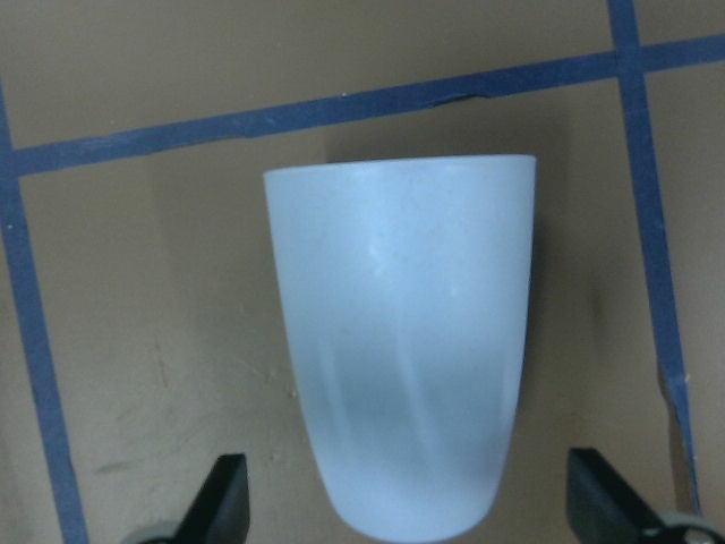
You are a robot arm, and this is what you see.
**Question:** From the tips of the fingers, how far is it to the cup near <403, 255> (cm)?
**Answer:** 7.0cm

